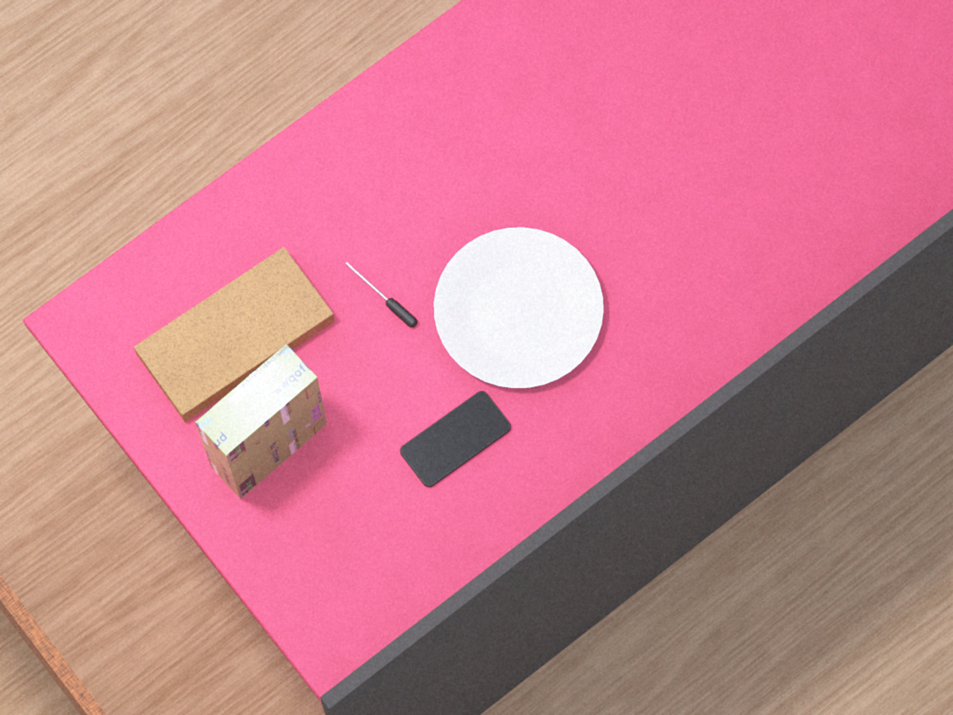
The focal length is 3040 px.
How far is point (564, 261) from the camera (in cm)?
433.8
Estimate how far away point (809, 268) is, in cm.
434.6
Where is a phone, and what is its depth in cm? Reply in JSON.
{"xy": [455, 438], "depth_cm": 426.6}
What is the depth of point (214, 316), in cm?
429.5
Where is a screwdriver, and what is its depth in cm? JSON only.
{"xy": [391, 303], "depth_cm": 432.1}
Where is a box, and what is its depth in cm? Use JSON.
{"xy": [262, 421], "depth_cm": 405.4}
